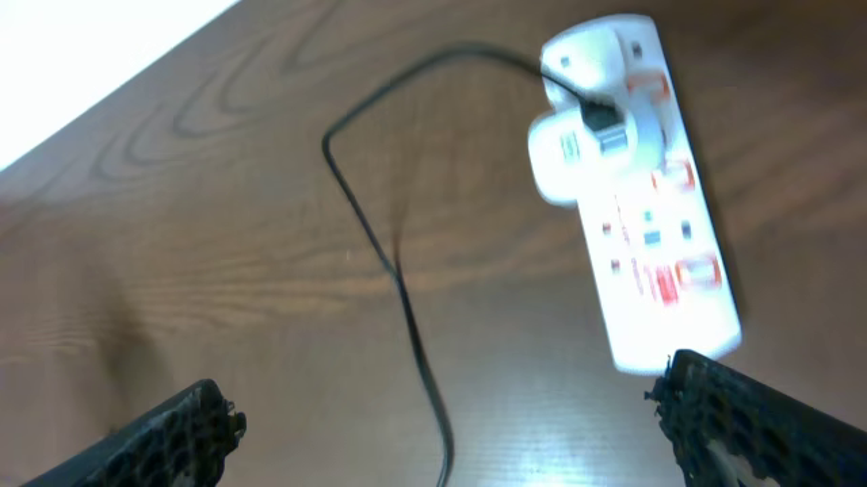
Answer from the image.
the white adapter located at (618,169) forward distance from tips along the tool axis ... 16.9cm
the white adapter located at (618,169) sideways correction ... right 10.5cm
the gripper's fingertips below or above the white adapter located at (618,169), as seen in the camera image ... below
